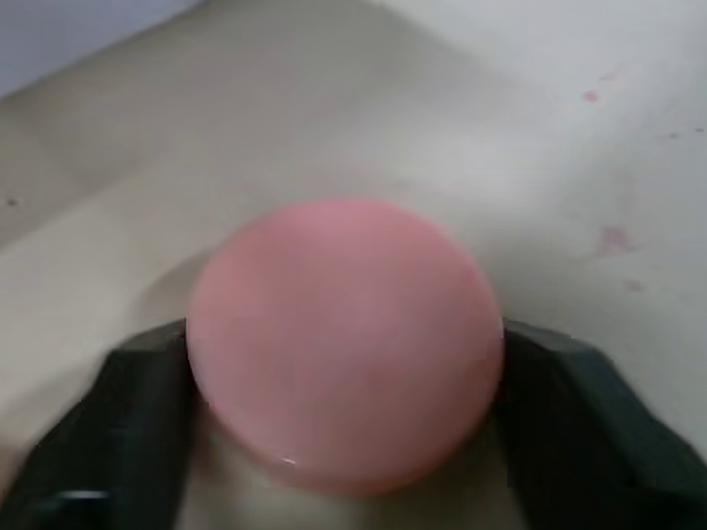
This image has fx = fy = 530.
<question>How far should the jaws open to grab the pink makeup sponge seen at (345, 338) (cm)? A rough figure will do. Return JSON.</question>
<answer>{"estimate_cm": 5}</answer>
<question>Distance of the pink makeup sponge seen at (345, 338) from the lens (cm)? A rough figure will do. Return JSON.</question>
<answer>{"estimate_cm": 8}</answer>
